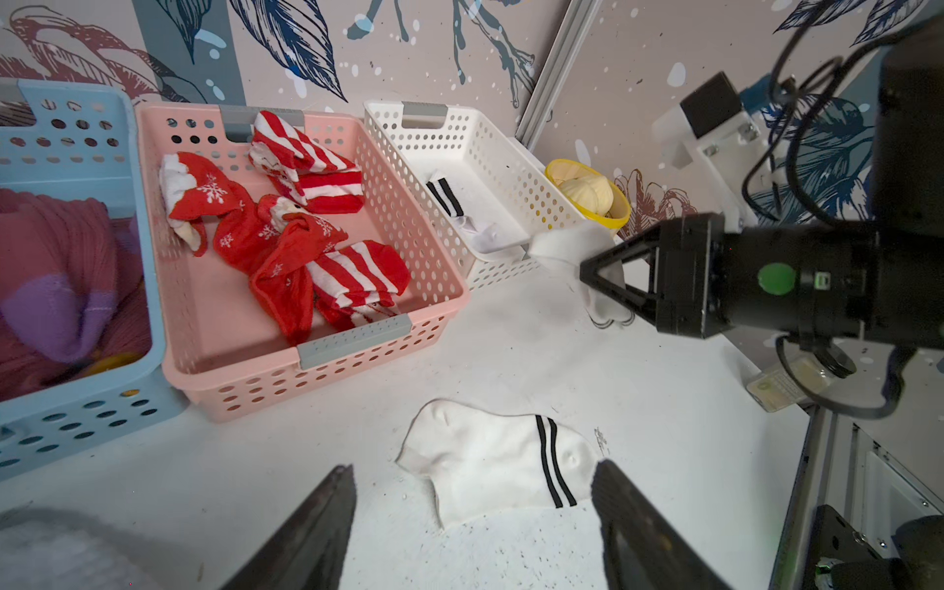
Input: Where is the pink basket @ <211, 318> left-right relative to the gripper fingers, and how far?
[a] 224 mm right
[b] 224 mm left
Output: b
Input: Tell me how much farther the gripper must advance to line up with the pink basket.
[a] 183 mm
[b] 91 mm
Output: a
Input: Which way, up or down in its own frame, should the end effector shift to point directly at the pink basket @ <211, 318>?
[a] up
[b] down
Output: b
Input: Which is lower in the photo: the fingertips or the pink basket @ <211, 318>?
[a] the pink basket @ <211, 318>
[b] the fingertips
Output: b
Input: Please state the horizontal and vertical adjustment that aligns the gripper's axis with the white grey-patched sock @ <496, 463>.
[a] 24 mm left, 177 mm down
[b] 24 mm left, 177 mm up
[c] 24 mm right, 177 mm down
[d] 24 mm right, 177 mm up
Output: c
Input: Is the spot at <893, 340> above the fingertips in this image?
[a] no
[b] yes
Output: b
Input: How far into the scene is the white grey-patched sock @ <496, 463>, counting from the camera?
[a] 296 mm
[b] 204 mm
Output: a
